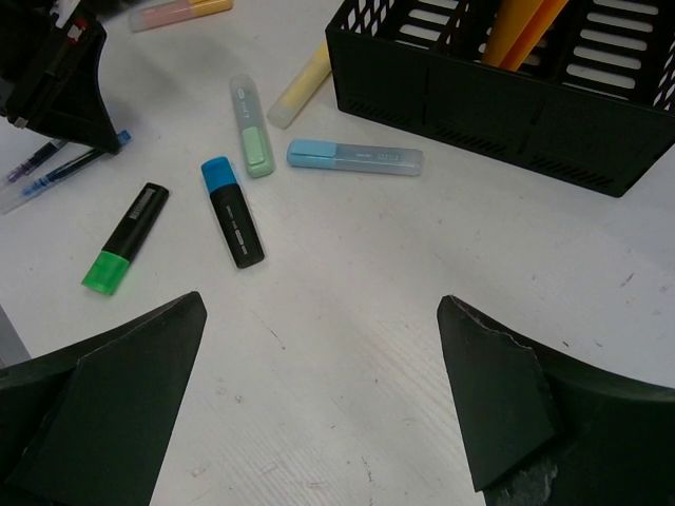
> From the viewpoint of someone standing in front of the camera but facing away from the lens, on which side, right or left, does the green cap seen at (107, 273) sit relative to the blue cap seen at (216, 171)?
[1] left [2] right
1
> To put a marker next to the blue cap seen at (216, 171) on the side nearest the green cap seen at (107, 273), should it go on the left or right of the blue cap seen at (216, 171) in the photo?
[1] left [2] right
1
